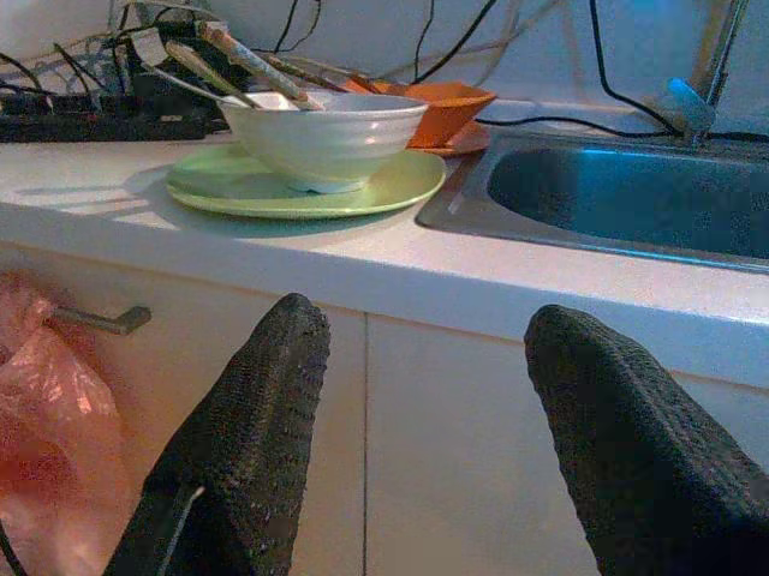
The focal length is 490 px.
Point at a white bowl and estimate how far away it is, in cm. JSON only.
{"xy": [327, 150], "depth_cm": 34.3}
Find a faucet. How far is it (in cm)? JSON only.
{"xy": [716, 72], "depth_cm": 59.4}
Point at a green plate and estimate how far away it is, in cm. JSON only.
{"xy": [236, 173], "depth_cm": 41.7}
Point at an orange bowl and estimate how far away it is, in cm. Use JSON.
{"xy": [454, 102], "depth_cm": 49.7}
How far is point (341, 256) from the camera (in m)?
0.299
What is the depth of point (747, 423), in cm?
26.2
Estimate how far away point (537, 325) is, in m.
0.101
